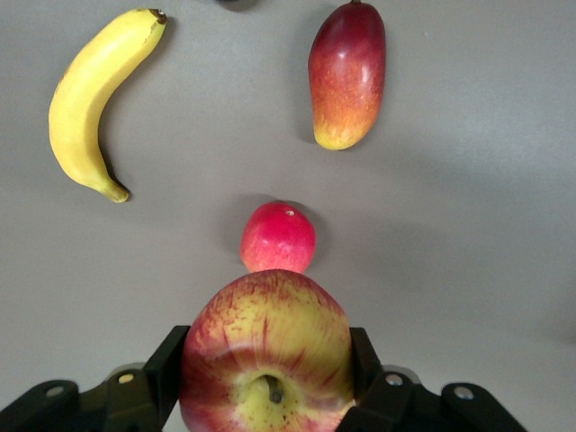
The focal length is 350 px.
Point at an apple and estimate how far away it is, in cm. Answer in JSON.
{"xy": [266, 355], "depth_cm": 12.7}
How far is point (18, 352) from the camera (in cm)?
46.1
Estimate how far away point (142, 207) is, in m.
0.389
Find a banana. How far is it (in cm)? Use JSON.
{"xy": [124, 42], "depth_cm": 30.2}
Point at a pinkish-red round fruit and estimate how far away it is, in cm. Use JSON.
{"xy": [279, 238], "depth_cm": 32.3}
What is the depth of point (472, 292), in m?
0.411
